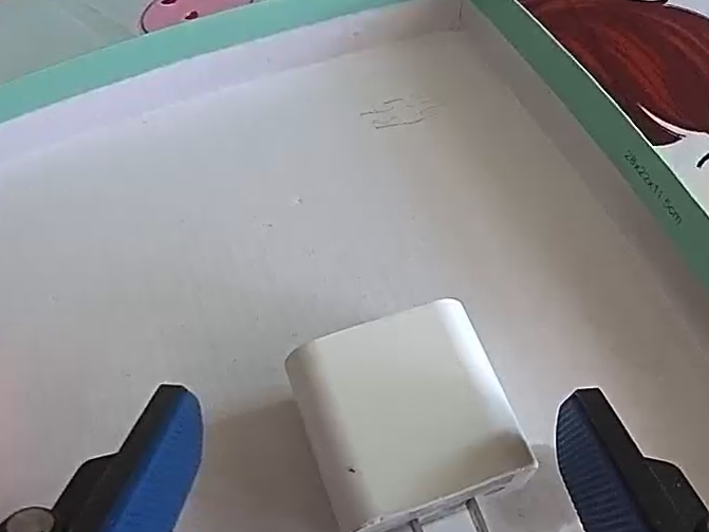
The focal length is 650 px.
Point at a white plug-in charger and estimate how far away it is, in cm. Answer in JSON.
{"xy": [413, 418], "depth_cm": 12.5}
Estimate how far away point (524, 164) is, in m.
0.201
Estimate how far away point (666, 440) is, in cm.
14.4
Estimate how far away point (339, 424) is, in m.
0.124
